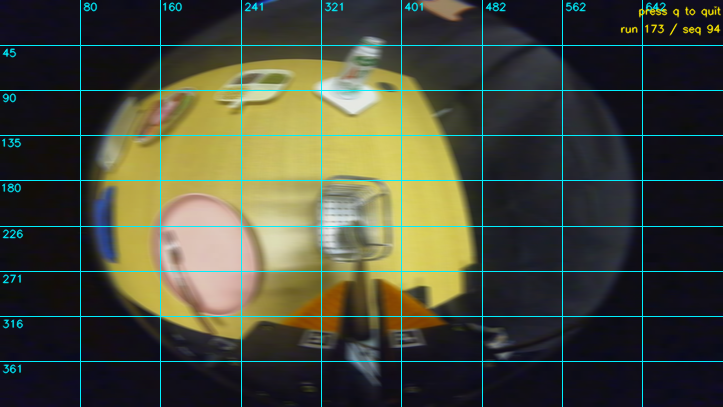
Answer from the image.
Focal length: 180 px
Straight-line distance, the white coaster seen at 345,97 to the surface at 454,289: 0.584 m.
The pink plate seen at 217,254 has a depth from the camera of 0.202 m.
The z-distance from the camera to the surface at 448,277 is 0.366 m.
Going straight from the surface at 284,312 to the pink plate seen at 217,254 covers 0.144 m.
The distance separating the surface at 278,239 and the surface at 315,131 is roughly 0.241 m.
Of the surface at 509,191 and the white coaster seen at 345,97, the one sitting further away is the surface at 509,191.
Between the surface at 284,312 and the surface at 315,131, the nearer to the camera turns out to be the surface at 284,312.
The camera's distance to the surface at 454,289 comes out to 0.369 m.
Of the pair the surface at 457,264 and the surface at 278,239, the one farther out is the surface at 457,264.
